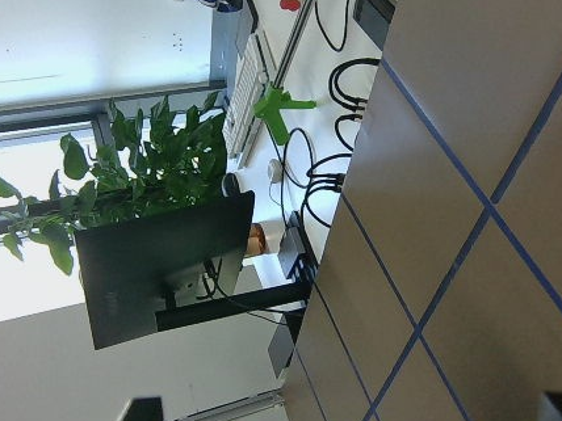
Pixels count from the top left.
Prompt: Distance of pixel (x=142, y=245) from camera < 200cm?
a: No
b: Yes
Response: b: Yes

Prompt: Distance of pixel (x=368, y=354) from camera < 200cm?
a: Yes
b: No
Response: a: Yes

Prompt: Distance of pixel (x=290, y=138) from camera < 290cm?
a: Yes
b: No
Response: a: Yes

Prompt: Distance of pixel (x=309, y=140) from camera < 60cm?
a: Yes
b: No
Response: b: No

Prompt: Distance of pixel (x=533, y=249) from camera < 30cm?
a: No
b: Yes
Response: a: No

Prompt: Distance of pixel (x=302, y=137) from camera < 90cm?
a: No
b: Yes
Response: a: No

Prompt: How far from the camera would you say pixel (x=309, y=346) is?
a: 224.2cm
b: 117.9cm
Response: b: 117.9cm

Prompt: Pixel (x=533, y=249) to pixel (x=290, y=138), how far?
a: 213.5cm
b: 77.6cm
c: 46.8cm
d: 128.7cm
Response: b: 77.6cm

